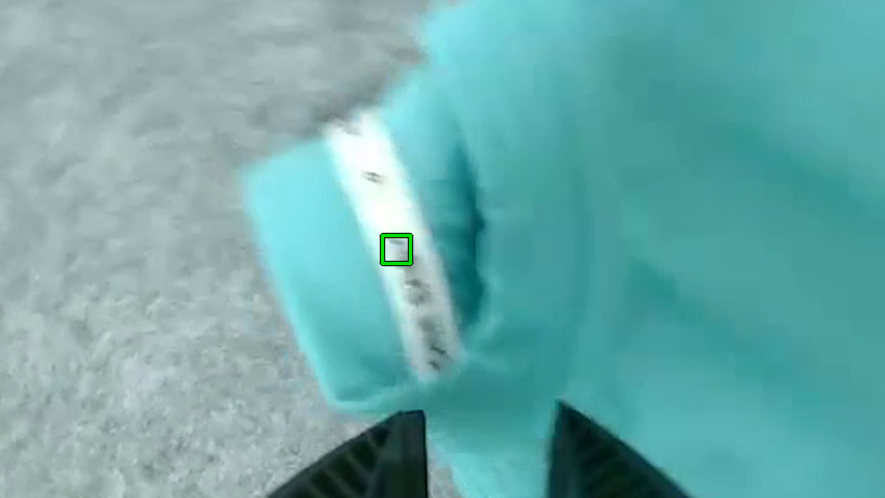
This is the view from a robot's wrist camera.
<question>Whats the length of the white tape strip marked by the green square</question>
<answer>Approx. 5.1 cm.</answer>
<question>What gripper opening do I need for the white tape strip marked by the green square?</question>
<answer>Approx. 1.1 cm.</answer>
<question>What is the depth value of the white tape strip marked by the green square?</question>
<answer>Approx. 14.7 cm.</answer>
